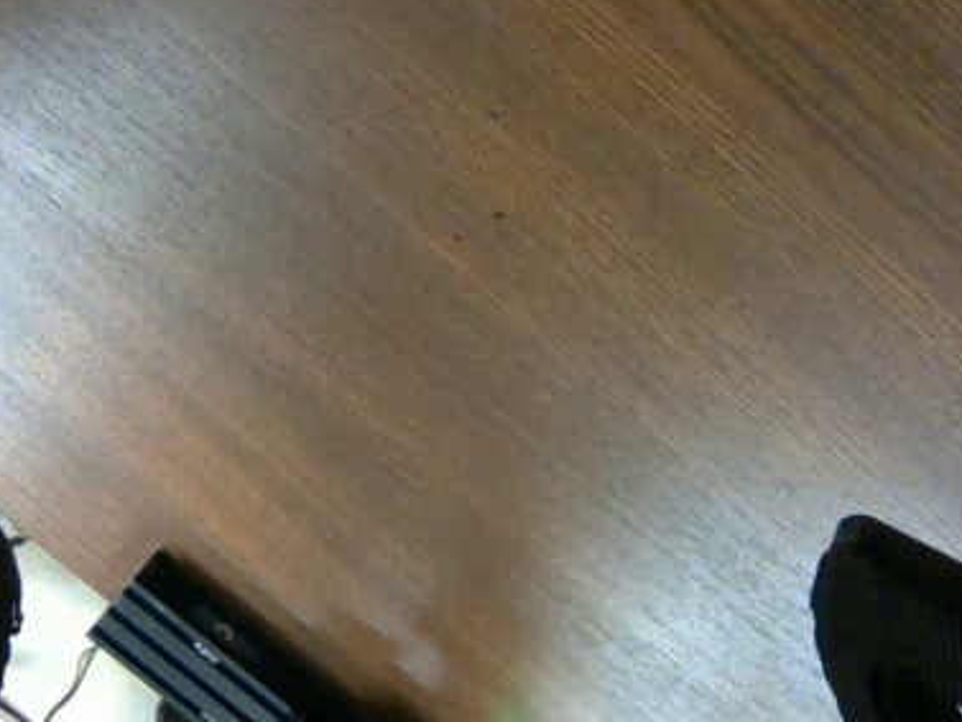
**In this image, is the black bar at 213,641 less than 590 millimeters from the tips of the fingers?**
Yep.

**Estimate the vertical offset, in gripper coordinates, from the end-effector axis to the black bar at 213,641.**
Down 252 millimeters.

